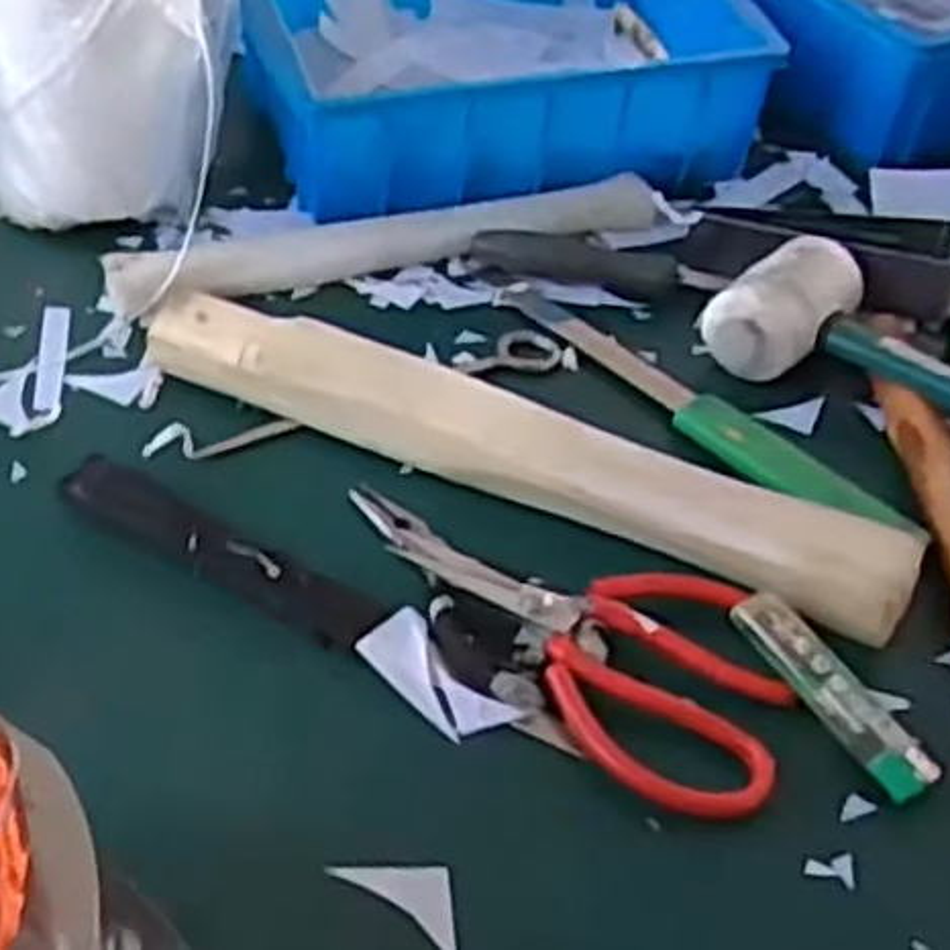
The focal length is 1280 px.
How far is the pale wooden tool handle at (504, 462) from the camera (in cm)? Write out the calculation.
Endpoints: (150, 319), (912, 599)
Real size ~ 34.0 cm
Apparent size = sqrt((912 - 150)**2 + (599 - 319)**2) = 812 px
Distance from the camera = focal length * real size / apparent size = 1280 * 34.0 / 812 = 53.6 cm
